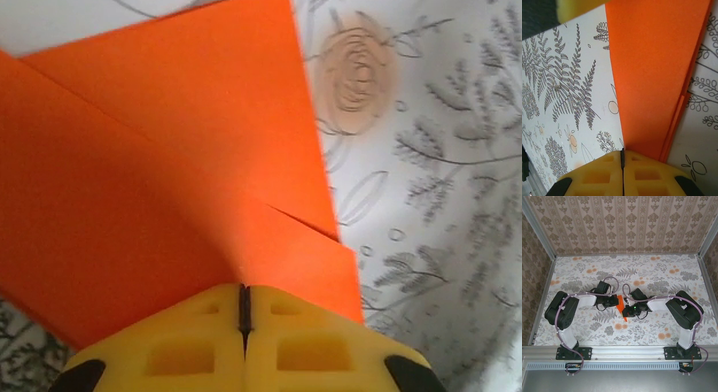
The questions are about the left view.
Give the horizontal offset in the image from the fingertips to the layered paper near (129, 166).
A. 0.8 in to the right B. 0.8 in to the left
B
